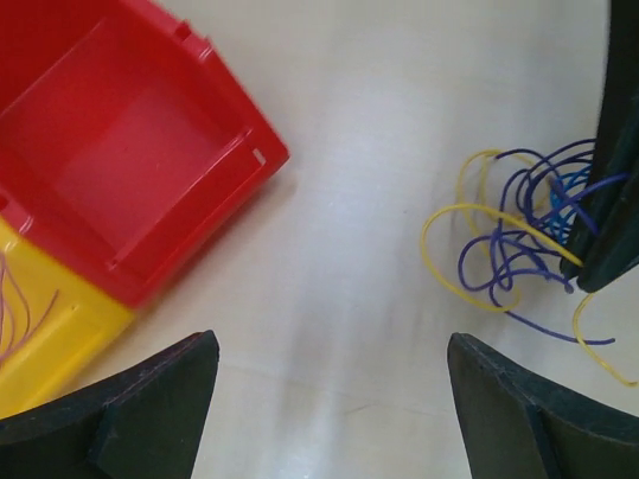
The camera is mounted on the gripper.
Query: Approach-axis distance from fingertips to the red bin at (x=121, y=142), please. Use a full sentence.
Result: The approach-axis offset between the TCP and the red bin at (x=121, y=142) is 6.8 inches.
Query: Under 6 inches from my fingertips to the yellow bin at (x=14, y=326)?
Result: nope
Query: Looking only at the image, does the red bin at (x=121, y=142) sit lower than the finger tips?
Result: Nope.
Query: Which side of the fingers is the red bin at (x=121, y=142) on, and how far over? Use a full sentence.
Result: The horizontal offset in the image from the tool tip to the red bin at (x=121, y=142) is 5.4 inches to the left.
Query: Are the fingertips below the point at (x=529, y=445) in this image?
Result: Nope.
